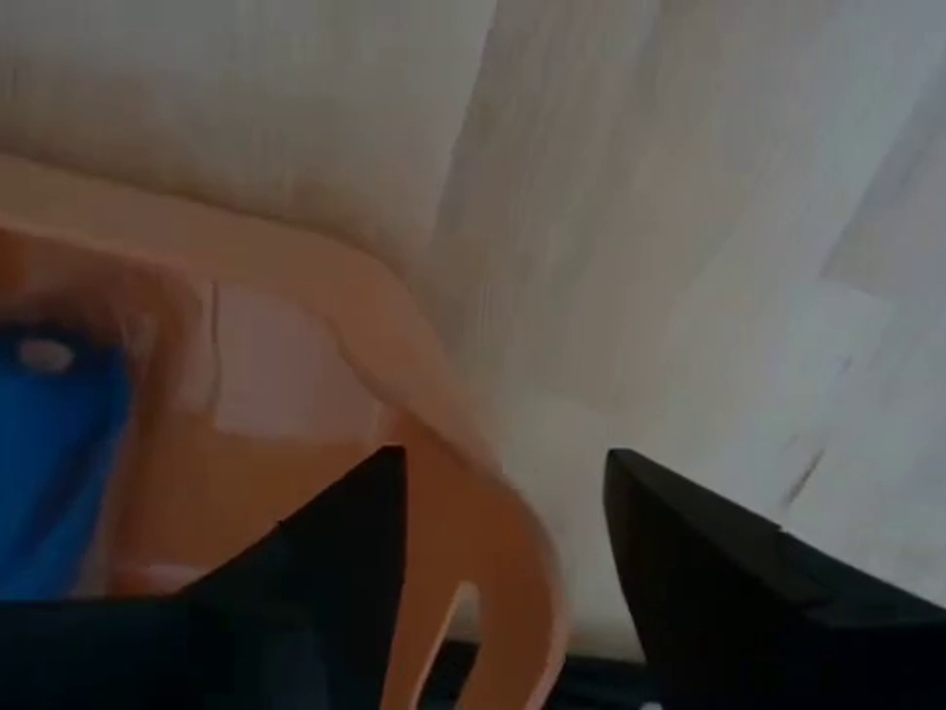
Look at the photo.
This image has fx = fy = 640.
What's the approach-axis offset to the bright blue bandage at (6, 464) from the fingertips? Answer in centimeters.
4.7
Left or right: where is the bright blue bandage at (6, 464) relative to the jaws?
left
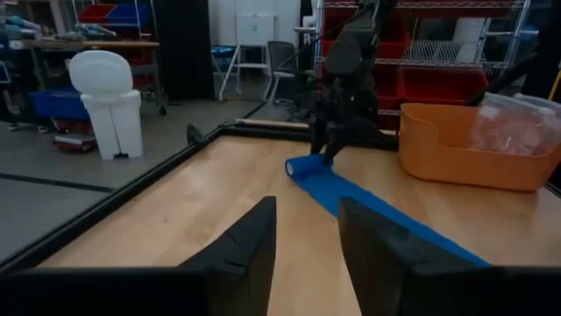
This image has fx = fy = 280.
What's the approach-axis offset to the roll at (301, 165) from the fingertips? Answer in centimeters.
42.0
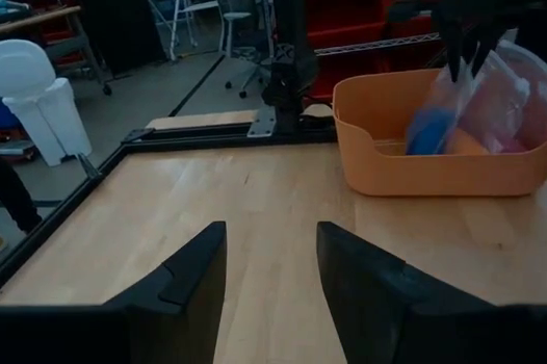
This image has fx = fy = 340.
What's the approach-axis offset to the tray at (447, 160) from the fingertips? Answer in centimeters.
28.9
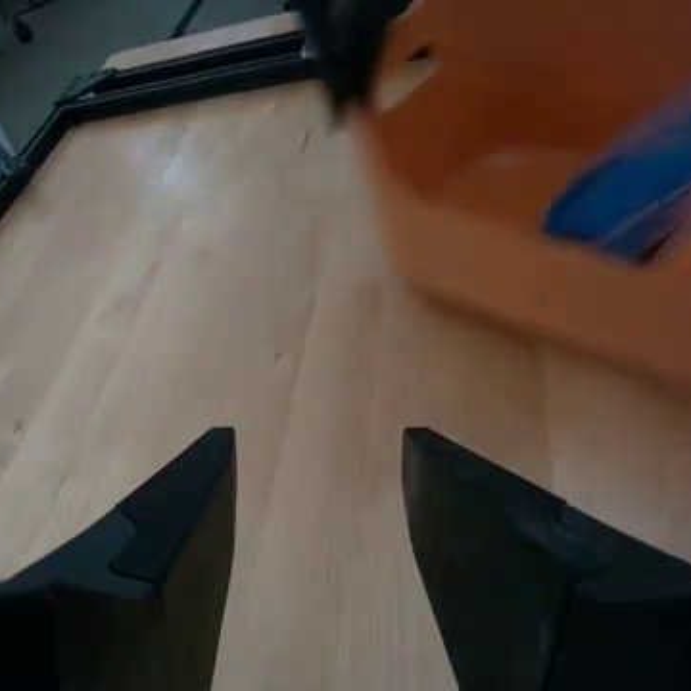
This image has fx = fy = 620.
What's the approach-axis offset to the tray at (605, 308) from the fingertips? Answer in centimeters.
16.5
